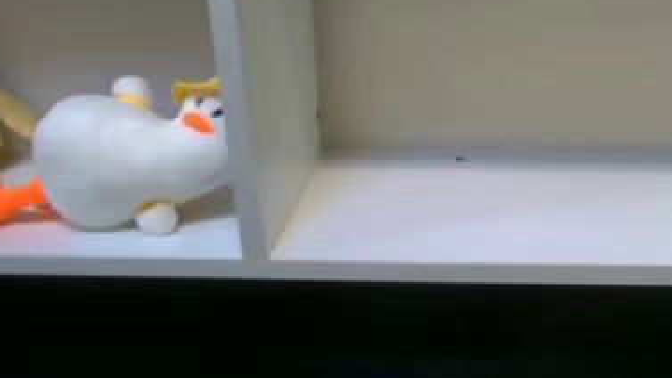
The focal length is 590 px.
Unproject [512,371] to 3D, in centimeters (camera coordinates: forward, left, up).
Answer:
(33.1, -10.5, -10.9)

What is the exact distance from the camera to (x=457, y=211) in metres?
0.364

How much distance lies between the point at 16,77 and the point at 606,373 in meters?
0.459

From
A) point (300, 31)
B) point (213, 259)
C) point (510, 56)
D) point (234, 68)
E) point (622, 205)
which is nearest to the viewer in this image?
point (234, 68)

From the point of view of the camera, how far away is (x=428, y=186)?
40.2 centimetres

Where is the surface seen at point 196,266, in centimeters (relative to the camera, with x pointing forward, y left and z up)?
(32.4, 7.3, -4.2)

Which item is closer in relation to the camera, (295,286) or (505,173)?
(295,286)

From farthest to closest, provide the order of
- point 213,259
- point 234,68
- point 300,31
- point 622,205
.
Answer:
point 300,31 > point 622,205 > point 213,259 > point 234,68

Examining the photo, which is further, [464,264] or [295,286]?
[295,286]

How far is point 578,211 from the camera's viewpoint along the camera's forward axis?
0.355m

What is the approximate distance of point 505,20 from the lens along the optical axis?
1.409 feet

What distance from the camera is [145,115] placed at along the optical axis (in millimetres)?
335

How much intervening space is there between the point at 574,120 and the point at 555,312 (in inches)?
6.81

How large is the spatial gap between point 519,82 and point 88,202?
308 millimetres

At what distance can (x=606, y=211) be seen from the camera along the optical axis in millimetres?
353

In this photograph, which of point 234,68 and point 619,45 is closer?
point 234,68

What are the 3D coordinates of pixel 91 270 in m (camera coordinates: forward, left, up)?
(0.332, 0.129, -0.044)

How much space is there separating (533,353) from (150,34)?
344 millimetres

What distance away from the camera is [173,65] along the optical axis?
1.489ft

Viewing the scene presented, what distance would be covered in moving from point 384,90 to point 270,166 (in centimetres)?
17.0

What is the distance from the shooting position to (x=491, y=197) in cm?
38.2

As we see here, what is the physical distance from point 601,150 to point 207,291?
1.042ft

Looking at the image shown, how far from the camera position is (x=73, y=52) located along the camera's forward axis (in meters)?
0.461
